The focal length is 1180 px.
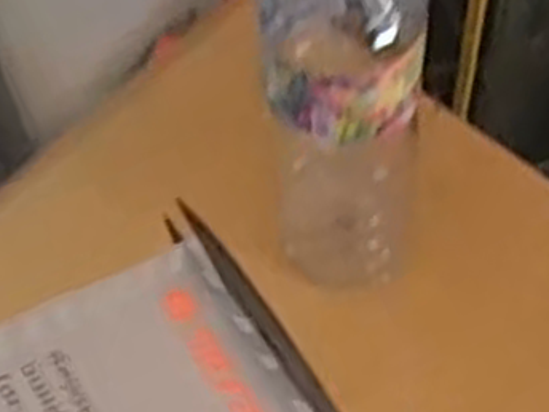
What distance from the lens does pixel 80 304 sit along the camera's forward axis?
0.353 m

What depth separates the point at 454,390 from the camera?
0.723 metres

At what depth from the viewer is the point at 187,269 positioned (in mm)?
382

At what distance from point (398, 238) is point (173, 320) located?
0.396 metres

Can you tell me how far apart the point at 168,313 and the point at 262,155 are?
0.397 metres

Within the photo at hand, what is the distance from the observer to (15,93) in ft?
4.137

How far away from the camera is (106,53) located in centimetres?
126.8

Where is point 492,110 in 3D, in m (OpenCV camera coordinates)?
(0.222, -0.096, 1.204)

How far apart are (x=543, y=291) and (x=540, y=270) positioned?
1.4 cm

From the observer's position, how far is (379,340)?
0.741 m

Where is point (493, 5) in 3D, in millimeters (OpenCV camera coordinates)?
(211, -192, 1137)

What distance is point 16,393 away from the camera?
324 mm

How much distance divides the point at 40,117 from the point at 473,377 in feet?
2.357

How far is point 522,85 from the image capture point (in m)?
1.174

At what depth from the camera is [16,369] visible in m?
0.328

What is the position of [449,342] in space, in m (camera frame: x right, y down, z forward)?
(0.108, 0.085, 0.729)

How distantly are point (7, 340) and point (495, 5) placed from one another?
888mm
